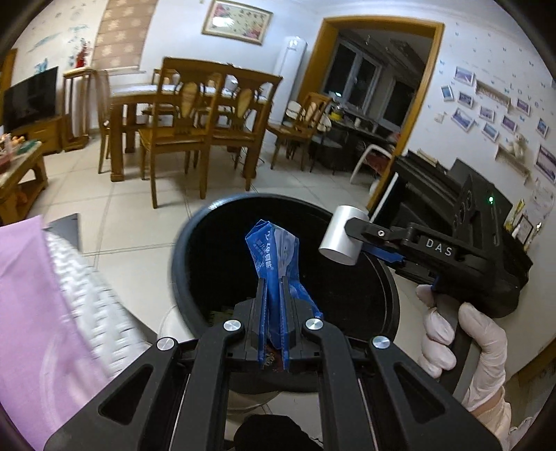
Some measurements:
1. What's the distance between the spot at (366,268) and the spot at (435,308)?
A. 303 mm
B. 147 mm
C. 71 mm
B
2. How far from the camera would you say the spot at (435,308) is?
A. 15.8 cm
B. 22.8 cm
A
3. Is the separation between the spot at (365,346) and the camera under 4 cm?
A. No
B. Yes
A
